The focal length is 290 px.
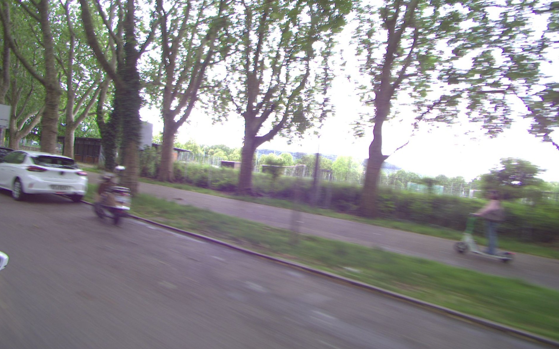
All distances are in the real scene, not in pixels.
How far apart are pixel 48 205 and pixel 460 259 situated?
11.4 metres

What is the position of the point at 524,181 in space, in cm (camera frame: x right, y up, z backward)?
(1580, -41, -1863)

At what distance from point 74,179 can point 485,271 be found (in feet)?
38.1

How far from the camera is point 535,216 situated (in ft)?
35.9

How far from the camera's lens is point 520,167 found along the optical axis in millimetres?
19111

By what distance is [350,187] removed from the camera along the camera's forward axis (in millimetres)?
17068

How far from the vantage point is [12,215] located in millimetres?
6504

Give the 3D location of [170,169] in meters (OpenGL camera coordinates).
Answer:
(-7.74, 0.31, -20.84)

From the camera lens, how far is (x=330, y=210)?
14948 millimetres

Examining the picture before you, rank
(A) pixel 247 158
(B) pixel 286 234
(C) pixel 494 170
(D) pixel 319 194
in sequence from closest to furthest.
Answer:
(B) pixel 286 234 < (D) pixel 319 194 < (A) pixel 247 158 < (C) pixel 494 170

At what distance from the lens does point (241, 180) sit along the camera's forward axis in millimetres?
16859

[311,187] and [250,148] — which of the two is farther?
[311,187]

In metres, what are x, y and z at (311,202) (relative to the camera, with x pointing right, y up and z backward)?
(1.63, -1.39, -14.69)

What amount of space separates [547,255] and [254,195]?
12.9 meters

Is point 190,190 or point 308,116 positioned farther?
point 190,190

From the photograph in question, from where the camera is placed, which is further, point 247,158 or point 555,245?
point 247,158

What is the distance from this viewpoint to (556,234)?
35.5 feet

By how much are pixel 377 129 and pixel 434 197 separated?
379 centimetres

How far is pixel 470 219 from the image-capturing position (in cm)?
1299

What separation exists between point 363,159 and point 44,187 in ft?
99.9

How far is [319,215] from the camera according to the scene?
1262 centimetres

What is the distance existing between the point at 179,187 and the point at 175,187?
0.44 metres

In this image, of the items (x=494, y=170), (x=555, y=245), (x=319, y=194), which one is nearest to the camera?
(x=555, y=245)
